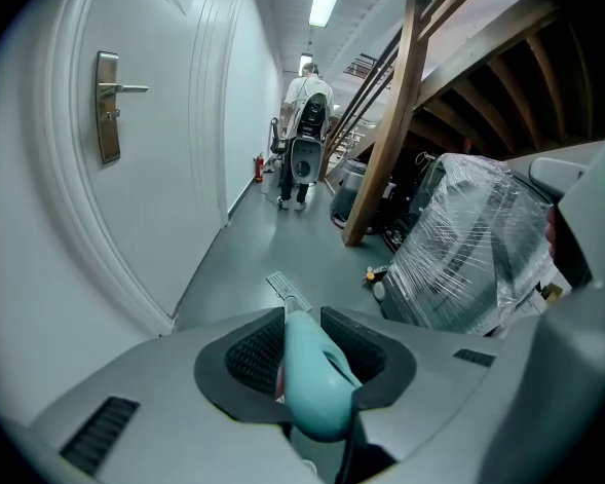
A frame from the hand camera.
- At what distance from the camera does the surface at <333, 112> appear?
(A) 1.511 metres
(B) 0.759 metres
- A
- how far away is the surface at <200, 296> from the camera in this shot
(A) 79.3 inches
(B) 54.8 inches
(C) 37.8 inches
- C
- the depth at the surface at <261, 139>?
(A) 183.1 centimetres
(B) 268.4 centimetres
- B
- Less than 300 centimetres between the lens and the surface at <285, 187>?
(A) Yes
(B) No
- A
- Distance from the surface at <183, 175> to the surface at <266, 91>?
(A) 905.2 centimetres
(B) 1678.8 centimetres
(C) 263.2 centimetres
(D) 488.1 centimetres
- C
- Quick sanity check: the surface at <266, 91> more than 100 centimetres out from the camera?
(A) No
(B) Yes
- B
